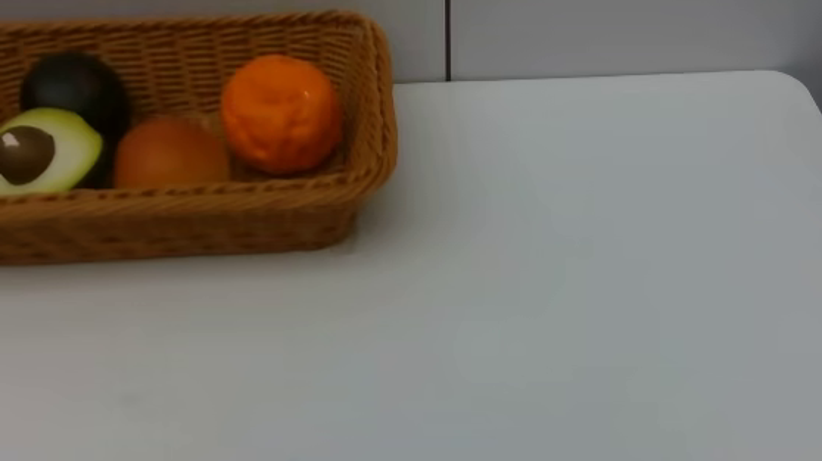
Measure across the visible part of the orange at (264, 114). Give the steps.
Actual span: about 7.1 cm
Edges: (223, 114), (341, 114)
Span in pixels = 341 - 223 = 118 px
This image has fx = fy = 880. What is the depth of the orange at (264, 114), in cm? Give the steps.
Distance = focal length * actual span / span in pixels = 880 * 7.1 / 118 = 52.9 cm
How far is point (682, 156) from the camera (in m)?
0.617
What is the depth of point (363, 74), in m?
0.579
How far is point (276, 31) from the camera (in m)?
0.600
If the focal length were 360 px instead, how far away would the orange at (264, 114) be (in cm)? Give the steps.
Distance = focal length * actual span / span in pixels = 360 * 7.1 / 118 = 21.7 cm
